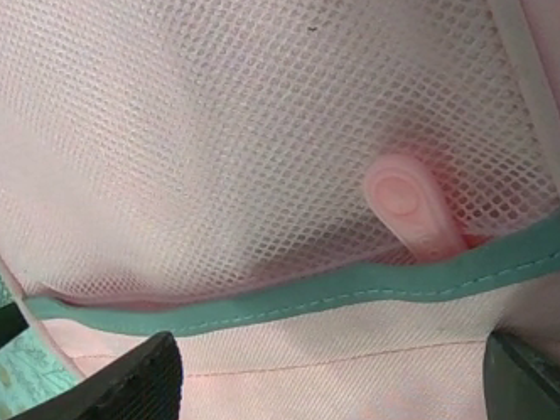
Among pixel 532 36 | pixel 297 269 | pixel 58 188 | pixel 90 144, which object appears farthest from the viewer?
pixel 58 188

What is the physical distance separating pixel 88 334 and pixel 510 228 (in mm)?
154

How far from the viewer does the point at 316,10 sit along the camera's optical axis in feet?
0.442

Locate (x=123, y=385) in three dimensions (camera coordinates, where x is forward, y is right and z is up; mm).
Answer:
(110, -23, -26)

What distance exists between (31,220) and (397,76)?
0.142 meters

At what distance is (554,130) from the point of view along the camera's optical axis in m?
0.121

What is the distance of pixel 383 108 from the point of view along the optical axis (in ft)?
0.452

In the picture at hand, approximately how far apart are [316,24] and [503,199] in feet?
0.155

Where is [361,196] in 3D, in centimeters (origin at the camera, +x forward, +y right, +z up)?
(15.0, 1.7, 0.3)

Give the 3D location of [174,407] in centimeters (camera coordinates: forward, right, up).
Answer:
(14.0, -2.0, -3.8)

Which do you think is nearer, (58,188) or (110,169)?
(110,169)

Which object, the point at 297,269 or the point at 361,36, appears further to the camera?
the point at 297,269

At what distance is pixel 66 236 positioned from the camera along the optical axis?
0.735 ft

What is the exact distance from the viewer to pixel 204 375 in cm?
20.7

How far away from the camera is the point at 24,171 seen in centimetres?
21.9

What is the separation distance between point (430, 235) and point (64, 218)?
0.392 ft

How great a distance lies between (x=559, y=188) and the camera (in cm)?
12.4

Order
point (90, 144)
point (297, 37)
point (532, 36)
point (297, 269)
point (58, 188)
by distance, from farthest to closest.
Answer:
1. point (58, 188)
2. point (90, 144)
3. point (297, 269)
4. point (297, 37)
5. point (532, 36)

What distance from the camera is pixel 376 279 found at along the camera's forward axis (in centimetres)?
15.3

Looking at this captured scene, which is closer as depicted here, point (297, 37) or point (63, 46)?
point (297, 37)

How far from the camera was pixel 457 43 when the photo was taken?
12.4 centimetres

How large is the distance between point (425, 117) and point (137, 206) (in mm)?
87

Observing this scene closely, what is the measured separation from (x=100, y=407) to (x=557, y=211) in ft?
0.271
